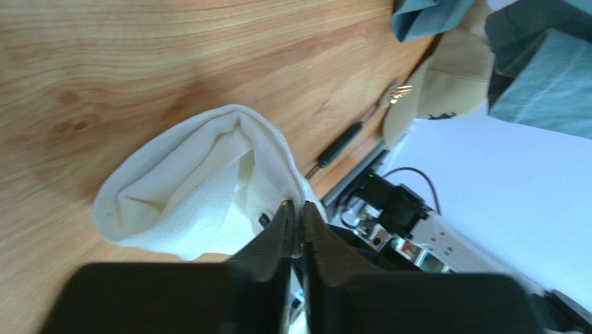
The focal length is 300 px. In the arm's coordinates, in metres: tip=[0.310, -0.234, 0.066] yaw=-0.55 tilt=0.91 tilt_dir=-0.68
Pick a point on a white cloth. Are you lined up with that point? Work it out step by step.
White cloth: at (183, 198)
Where the gripper would land if it went straight down: (270, 186)
Error right in the picture ~ -0.035 m
Error up in the picture ~ 0.009 m, after correcting for the viewing angle (in raw pixels, the point is below the landing spot)
Picture right, in the arm's axes = (cos(yaw), sin(yaw)) = (cos(-0.55), sin(-0.55)) = (0.853, -0.523)
Picture up, in the arm's axes = (-sin(yaw), cos(yaw)) = (0.523, 0.853)
Move = error right * picture right + error up * picture up = -0.035 * (0.853, -0.523) + 0.009 * (0.523, 0.853) = (-0.025, 0.026) m
New position = tip + move = (0.310, -0.234) + (-0.025, 0.026) = (0.285, -0.208) m
Length of the move = sqrt((-0.025)**2 + 0.026**2) = 0.036 m
Lined up (within 0.02 m)? 0.036 >= 0.02, so no
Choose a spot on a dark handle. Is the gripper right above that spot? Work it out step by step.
Dark handle: at (331, 152)
Where the gripper would land if it went straight down: (270, 186)
Error right in the picture ~ 0.129 m
Error up in the picture ~ -0.136 m, after correcting for the viewing angle (in raw pixels, the point is above the landing spot)
Picture right, in the arm's axes = (cos(yaw), sin(yaw)) = (cos(-0.55), sin(-0.55)) = (0.853, -0.523)
Picture up, in the arm's axes = (-sin(yaw), cos(yaw)) = (0.523, 0.853)
Move = error right * picture right + error up * picture up = 0.129 * (0.853, -0.523) + (-0.136) * (0.523, 0.853) = (0.039, -0.183) m
New position = tip + move = (0.310, -0.234) + (0.039, -0.183) = (0.349, -0.417) m
Length of the move = sqrt(0.039**2 + (-0.183)**2) = 0.187 m
Lined up (within 0.02 m)? 0.187 >= 0.02, so no
